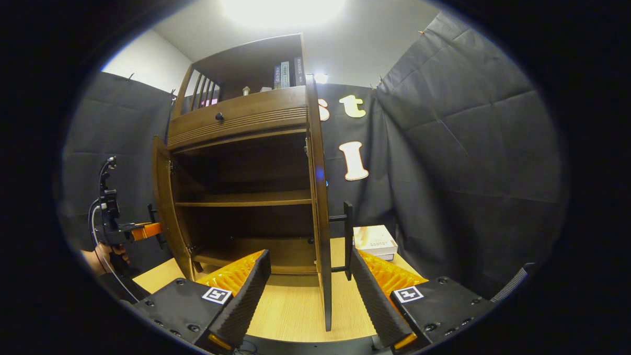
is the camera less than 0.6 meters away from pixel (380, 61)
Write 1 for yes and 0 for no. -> 0
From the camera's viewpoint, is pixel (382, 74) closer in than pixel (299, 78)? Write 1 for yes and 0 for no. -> 0
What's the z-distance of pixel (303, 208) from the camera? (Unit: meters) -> 0.813 meters.
